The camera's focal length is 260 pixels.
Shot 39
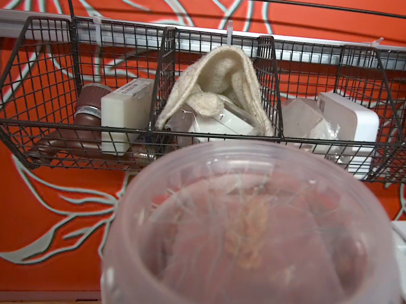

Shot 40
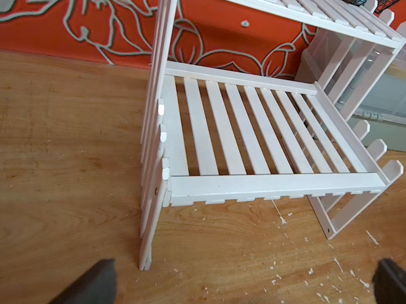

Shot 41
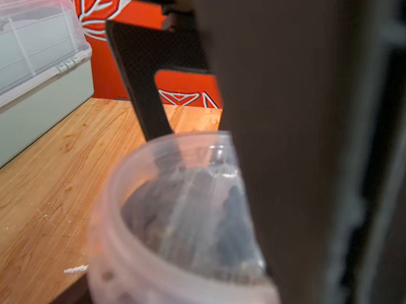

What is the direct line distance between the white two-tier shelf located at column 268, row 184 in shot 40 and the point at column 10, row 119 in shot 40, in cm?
39.0 centimetres.
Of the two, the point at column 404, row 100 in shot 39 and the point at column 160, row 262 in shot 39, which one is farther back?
The point at column 404, row 100 in shot 39.
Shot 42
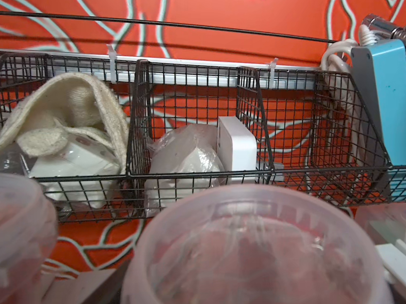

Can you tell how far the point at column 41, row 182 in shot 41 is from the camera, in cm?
47.2 centimetres.
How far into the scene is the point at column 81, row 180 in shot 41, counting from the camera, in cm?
47.2 centimetres.
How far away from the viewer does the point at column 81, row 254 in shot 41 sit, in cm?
37.4 centimetres.
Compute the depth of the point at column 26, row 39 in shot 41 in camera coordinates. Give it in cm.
47.9 centimetres.
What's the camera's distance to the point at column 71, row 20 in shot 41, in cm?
56.1 centimetres.
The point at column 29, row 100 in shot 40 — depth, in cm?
45.7 centimetres.
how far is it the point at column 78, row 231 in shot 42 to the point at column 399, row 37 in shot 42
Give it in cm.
46.7 centimetres.
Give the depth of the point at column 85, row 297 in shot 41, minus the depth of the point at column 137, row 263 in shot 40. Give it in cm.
-24.7 centimetres.
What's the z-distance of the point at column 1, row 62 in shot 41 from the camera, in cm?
44.8 centimetres.
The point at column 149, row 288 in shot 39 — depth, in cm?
6.7 centimetres.
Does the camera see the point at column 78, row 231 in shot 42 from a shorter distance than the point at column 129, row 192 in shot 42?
No.
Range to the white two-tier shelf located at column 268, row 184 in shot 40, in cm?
26.2 centimetres.
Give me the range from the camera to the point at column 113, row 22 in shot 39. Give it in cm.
31.1 centimetres.
